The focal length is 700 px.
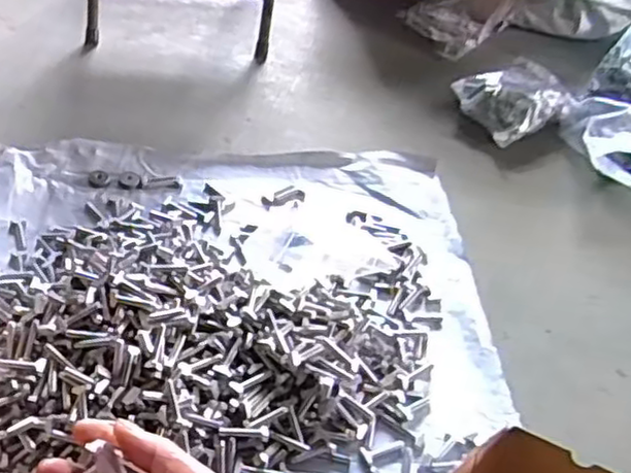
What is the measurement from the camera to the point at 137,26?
4.323 ft

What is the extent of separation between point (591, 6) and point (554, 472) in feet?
3.36

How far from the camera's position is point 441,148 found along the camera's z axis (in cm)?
124.9

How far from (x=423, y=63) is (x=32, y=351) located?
947 millimetres

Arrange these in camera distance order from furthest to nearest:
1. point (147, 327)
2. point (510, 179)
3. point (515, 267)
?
1. point (510, 179)
2. point (515, 267)
3. point (147, 327)

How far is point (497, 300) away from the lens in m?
1.03

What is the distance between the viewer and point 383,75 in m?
1.38

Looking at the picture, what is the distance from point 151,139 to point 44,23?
1.142 feet

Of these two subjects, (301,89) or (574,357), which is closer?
(574,357)

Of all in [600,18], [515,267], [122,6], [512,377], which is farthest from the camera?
[600,18]

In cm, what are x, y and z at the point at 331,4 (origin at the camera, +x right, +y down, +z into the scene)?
(1.7, -45.6, 150.1)

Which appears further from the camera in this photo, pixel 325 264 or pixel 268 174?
pixel 268 174

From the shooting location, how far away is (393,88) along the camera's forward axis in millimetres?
1353

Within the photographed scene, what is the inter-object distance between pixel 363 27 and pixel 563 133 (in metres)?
0.43

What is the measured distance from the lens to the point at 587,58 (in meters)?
1.55

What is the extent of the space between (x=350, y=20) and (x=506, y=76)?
1.149 ft

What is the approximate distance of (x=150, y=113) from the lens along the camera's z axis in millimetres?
1159

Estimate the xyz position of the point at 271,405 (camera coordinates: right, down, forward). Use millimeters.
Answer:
(-51, 194, 791)

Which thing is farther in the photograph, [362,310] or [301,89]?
[301,89]

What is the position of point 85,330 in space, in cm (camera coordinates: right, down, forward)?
(-26.5, 10.7, 76.7)

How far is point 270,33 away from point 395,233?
0.53 metres

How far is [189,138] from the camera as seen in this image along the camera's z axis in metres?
1.14

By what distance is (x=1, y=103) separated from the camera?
1.10 metres
